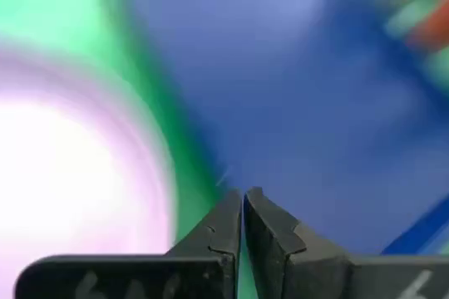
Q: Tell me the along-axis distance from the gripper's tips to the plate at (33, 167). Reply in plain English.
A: That'd be 65 millimetres.
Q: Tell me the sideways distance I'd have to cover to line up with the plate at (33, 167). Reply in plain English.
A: About 132 millimetres left, I think.
